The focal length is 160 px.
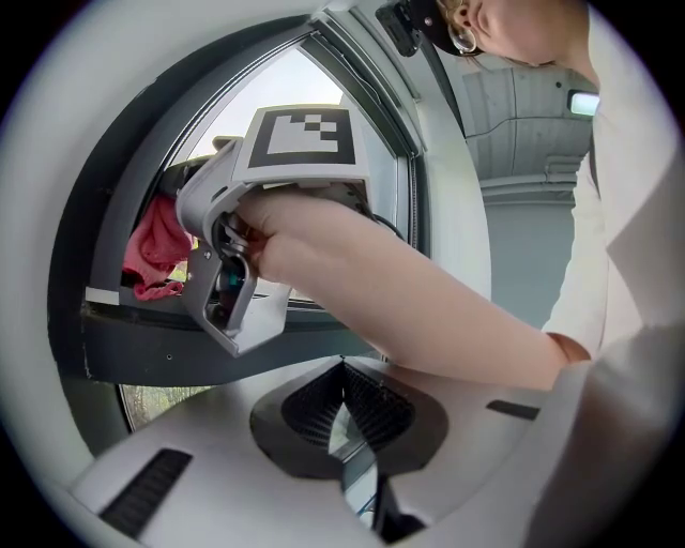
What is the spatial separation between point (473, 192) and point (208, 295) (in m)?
0.829

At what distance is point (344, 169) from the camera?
0.080 m

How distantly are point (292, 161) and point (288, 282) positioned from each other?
0.073 meters

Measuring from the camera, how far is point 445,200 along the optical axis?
57.5 centimetres

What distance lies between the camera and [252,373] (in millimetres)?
157

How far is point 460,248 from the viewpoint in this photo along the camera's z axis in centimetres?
51.6

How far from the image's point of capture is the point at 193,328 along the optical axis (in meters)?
0.112

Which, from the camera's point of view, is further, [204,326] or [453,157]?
[453,157]

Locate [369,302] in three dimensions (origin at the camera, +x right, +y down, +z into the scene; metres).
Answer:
(0.016, 0.014, 0.086)

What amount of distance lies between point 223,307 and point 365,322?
4.05 inches

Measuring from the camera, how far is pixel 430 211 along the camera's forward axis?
2.004ft

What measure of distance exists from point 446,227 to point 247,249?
0.691m

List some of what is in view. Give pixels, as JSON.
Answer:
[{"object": "cloth", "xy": [158, 248]}]

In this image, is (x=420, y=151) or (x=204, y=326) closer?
(x=204, y=326)

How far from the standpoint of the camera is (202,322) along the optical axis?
0.313 ft

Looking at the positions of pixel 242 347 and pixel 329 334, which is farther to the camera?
pixel 329 334

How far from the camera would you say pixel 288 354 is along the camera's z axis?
0.195 meters

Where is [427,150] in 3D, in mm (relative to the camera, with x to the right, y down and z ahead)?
(446, -647, 646)
